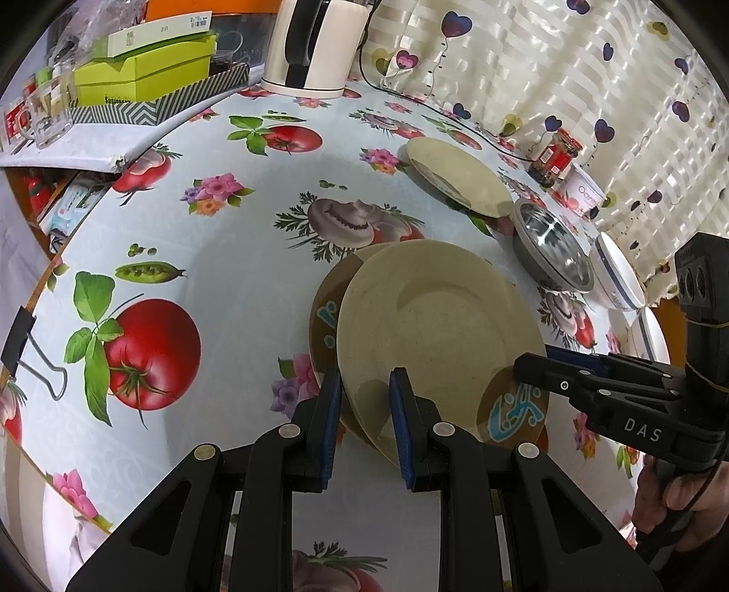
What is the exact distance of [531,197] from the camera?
0.389m

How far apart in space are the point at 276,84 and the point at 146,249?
0.341 meters

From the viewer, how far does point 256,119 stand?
26.4 centimetres

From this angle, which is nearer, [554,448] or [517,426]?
[517,426]

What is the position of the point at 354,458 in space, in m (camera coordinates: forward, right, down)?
(0.130, -0.004, 0.079)

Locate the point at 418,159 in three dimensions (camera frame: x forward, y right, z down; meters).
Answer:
(0.276, 0.062, -0.162)

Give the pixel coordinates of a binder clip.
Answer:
[15,339]

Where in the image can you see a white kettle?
(315, 46)

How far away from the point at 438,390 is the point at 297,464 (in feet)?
0.316

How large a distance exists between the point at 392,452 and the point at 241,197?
0.203 meters

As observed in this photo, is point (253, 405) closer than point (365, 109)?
Yes

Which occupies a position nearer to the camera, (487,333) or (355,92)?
(487,333)

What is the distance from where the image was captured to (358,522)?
112mm

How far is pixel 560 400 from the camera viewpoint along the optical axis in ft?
0.618

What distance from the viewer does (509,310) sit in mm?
177

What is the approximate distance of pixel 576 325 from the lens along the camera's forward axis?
24.7 cm

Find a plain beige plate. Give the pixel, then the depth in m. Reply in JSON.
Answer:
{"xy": [438, 328], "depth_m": 0.160}

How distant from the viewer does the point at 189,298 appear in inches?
5.70

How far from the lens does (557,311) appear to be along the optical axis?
246 millimetres

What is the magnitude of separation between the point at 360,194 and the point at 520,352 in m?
0.182
